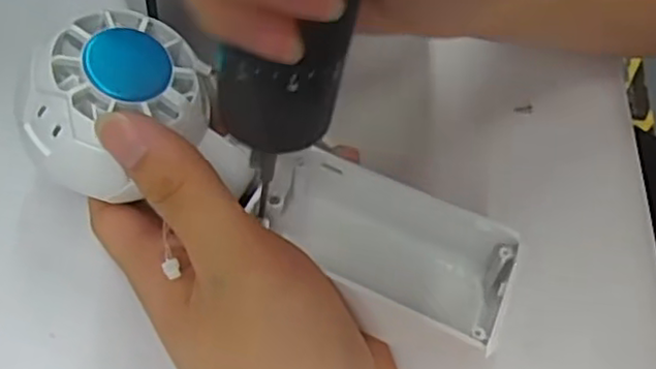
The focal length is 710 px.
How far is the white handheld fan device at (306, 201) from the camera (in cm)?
22.8
